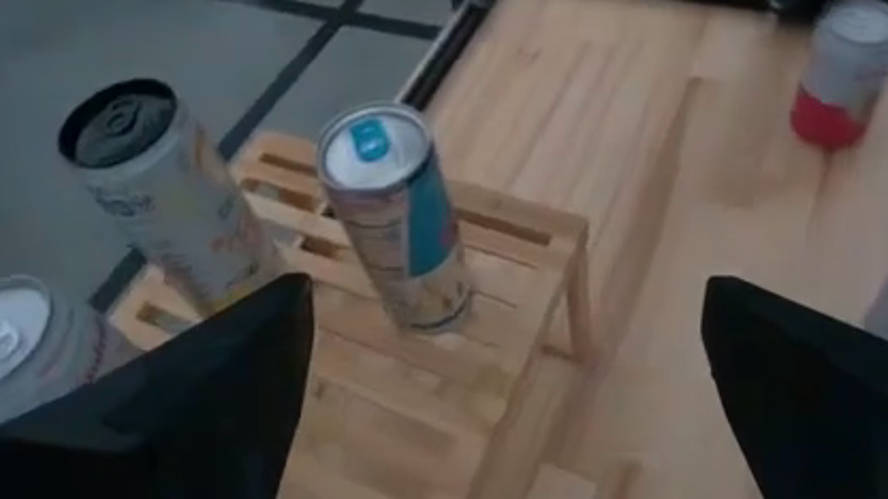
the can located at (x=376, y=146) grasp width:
4.7 centimetres
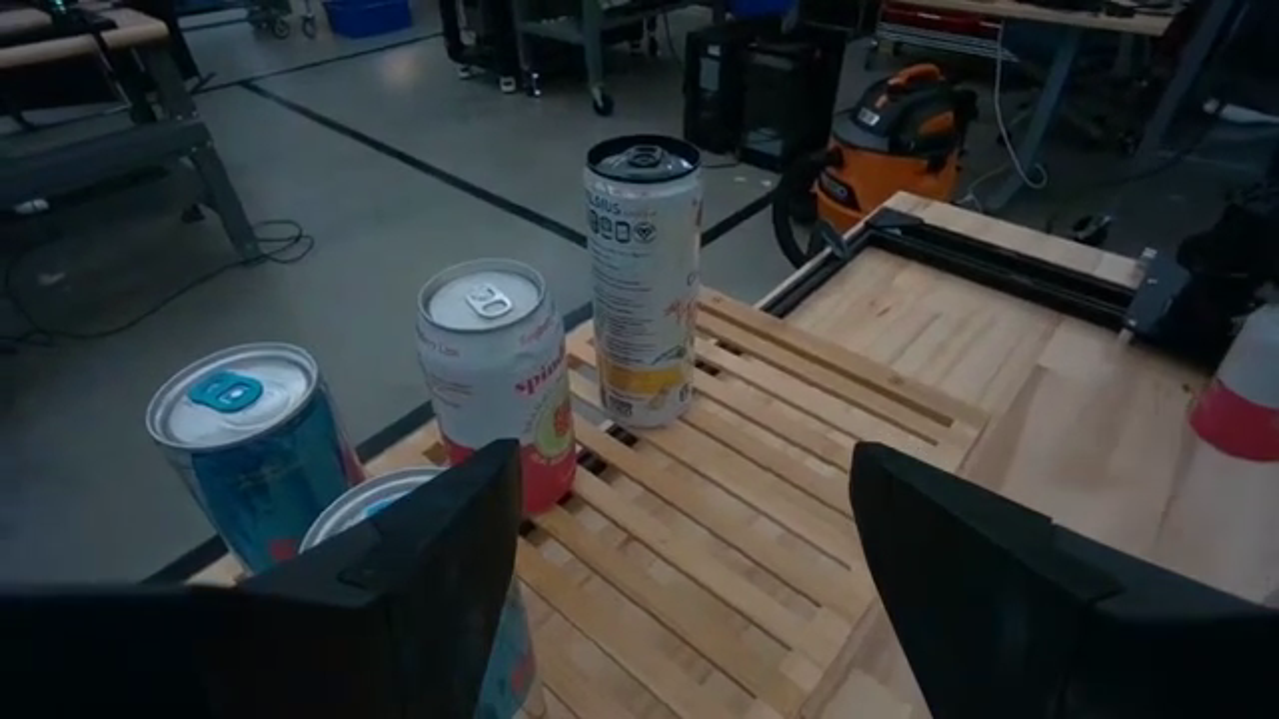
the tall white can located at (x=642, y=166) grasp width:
5.2 centimetres
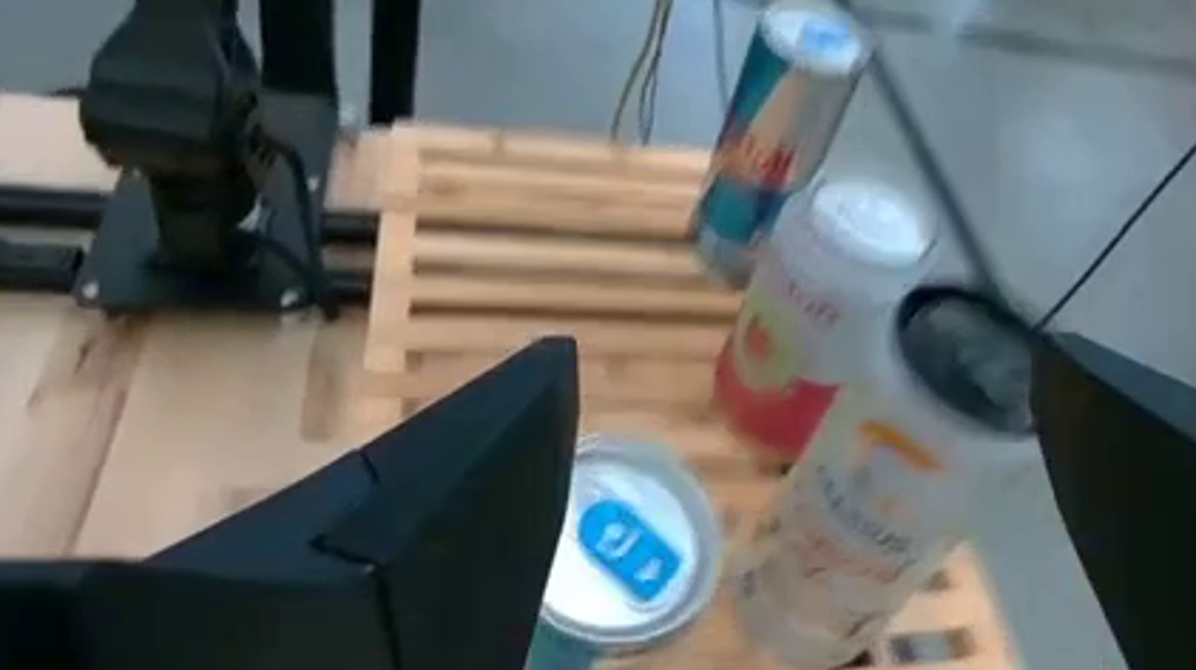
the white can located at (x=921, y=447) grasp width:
5.2 centimetres
